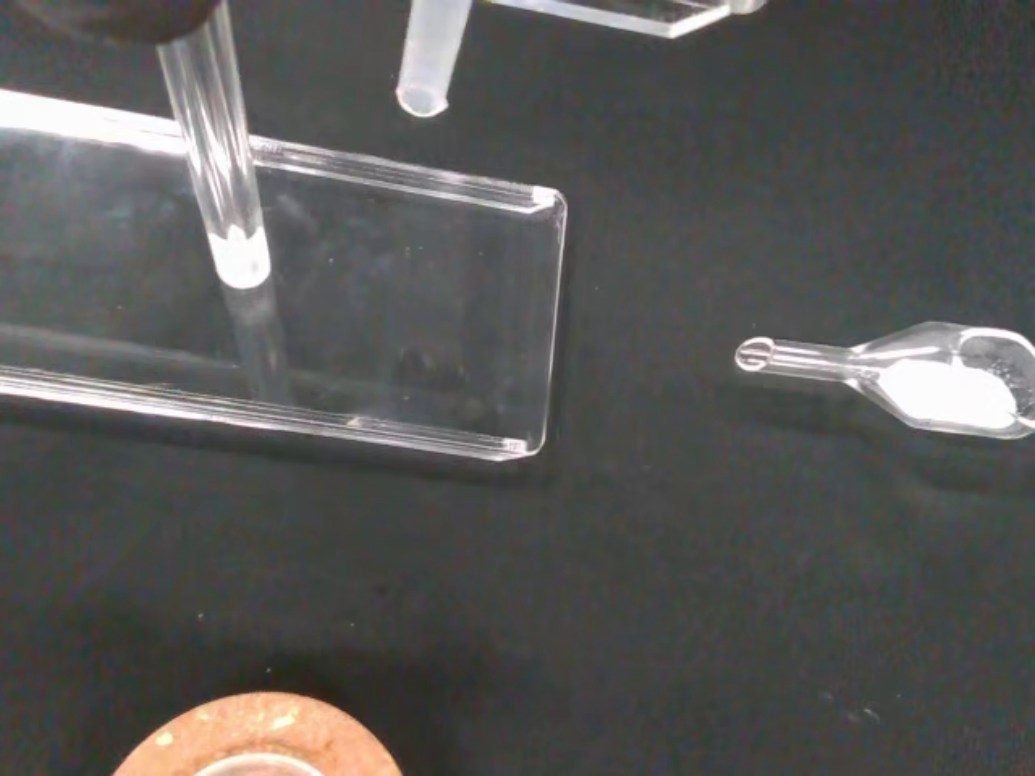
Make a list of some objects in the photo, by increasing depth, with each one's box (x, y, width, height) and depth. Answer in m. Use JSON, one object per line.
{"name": "translucent plastic tube", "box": [158, 3, 112, 286], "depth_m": 0.218}
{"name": "clear plastic tray", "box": [0, 91, 566, 370], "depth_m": 0.315}
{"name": "glass weighing funnel", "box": [736, 322, 299, 118], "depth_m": 0.323}

